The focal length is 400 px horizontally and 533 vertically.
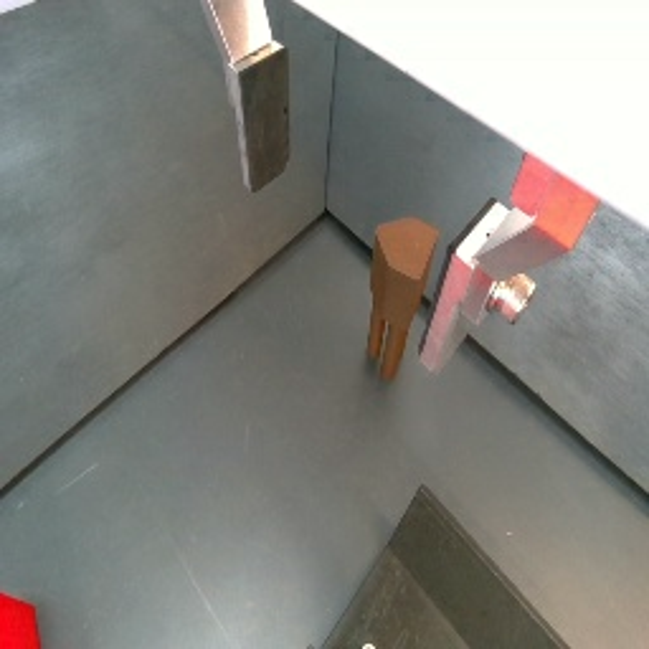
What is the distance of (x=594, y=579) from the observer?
0.845 ft

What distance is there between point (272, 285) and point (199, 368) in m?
0.090

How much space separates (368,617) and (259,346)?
0.178 metres

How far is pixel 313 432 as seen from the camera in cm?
30.7

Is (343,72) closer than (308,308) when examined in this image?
No

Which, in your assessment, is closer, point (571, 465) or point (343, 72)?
point (571, 465)

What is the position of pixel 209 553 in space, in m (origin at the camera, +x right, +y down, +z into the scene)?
(-0.072, 0.114, 0.265)

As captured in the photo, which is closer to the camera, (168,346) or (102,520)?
(102,520)

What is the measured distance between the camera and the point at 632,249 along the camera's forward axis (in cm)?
28.1

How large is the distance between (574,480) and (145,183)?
0.370 meters

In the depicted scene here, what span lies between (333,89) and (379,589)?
0.349m

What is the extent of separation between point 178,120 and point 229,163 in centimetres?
4.9

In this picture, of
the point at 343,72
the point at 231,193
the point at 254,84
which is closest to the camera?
the point at 254,84

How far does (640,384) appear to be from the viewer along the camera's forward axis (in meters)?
0.277

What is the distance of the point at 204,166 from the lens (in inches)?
13.48

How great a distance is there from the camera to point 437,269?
1.144ft

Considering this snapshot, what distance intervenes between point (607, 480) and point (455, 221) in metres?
0.187

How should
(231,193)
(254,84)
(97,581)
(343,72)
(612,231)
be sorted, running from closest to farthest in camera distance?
(254,84), (97,581), (612,231), (231,193), (343,72)

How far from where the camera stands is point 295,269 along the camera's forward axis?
1.257 ft

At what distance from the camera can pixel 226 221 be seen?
1.165ft

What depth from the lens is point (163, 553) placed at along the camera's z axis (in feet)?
0.870

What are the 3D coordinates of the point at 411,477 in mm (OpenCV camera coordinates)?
(70, 83, 290)

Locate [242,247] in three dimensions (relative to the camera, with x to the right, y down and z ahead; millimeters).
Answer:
(-68, -55, 364)
